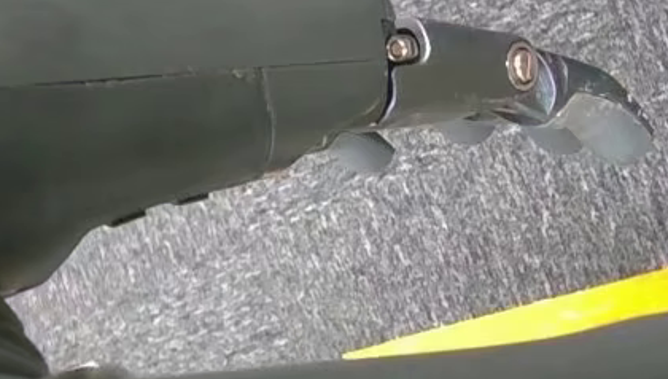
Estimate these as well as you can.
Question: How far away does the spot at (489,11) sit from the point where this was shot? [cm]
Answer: 64.6 cm.

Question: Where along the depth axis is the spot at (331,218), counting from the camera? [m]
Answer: 0.774 m.

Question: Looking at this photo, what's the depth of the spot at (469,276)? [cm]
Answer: 68.1 cm.

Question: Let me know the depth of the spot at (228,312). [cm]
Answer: 87.5 cm.

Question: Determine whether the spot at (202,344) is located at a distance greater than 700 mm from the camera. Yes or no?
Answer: Yes.

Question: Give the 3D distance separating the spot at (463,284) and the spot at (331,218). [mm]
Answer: 171 mm.

